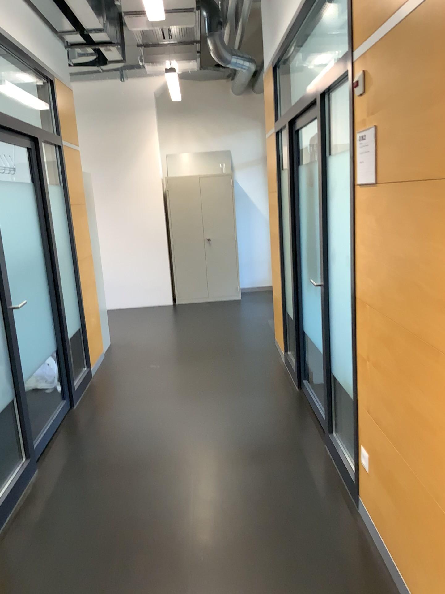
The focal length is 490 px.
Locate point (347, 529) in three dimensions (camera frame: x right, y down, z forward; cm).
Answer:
(59, 111, 230)

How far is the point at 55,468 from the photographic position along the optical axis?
2.99 m

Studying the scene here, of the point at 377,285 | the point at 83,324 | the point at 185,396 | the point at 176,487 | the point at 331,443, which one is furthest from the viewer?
the point at 83,324

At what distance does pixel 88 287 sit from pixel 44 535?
257 cm

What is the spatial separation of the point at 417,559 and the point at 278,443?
4.79 feet

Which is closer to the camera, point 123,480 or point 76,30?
point 123,480

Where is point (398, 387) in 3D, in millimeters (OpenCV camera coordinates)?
(647, 354, 1805)

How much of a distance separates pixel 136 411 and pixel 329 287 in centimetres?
178

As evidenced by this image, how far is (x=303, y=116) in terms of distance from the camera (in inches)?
119

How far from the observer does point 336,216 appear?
105 inches

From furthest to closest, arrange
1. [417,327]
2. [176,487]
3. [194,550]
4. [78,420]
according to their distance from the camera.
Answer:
[78,420] → [176,487] → [194,550] → [417,327]

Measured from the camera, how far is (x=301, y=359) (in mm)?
3914

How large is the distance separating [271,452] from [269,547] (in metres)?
0.82

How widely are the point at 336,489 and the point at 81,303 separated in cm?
268

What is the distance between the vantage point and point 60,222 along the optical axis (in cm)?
378

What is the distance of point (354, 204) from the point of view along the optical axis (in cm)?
215

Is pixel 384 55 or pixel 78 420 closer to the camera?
pixel 384 55

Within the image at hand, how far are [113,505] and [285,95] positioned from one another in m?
3.72

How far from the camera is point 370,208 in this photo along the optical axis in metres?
1.98

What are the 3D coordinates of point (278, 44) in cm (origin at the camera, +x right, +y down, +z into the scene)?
(49, -212, 426)

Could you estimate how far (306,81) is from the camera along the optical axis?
439 cm

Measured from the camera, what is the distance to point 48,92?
4.12 m

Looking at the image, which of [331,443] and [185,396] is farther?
[185,396]
